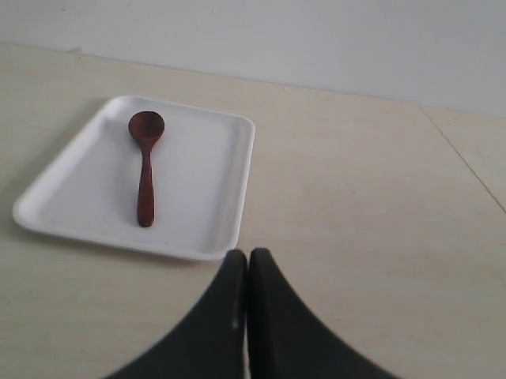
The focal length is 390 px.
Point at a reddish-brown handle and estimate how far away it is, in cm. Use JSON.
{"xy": [146, 193], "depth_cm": 38.8}
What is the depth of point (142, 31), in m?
0.62
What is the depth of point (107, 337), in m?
0.27
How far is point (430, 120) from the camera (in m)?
0.67
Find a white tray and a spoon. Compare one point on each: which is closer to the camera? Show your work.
White tray: at (81, 199), depth ≈ 37.4 cm
Spoon: at (146, 125), depth ≈ 47.9 cm
Depths: 37.4 < 47.9
Closer: white tray
